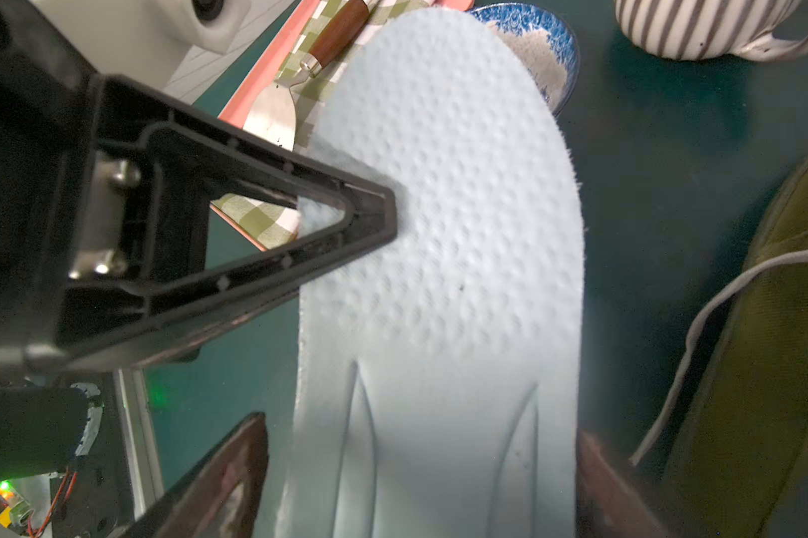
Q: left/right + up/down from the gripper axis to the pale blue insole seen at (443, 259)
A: Right by 1.1 centimeters, up by 4.2 centimeters
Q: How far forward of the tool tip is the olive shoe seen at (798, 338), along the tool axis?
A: Approximately 4.5 centimeters
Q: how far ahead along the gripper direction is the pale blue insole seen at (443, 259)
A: Approximately 1.9 centimeters
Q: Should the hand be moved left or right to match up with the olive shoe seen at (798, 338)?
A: Right
